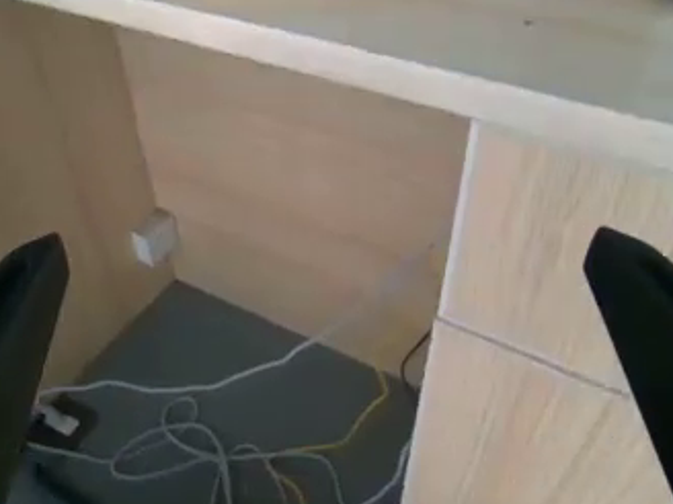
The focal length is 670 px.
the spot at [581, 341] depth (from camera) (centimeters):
36.3
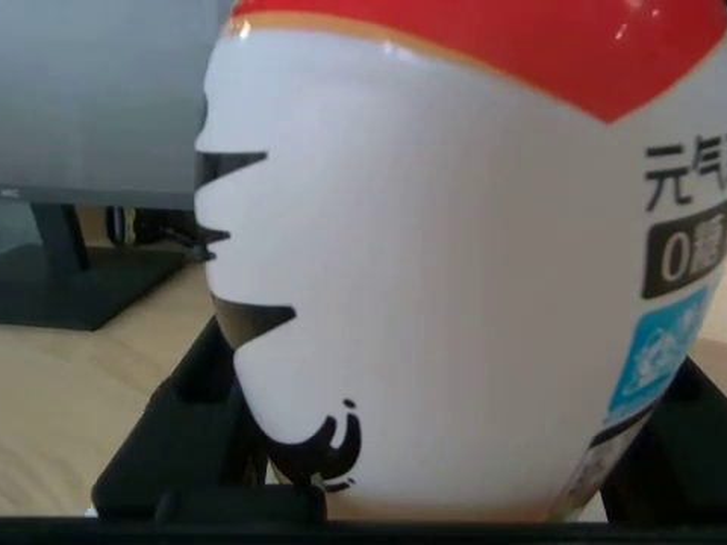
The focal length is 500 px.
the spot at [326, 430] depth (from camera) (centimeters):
6.7
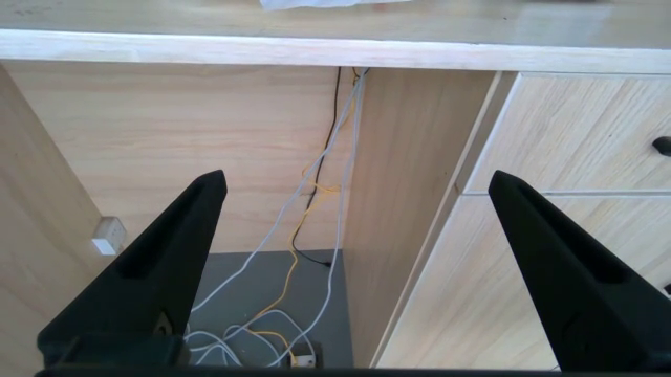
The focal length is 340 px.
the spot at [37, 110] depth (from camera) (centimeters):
72.2
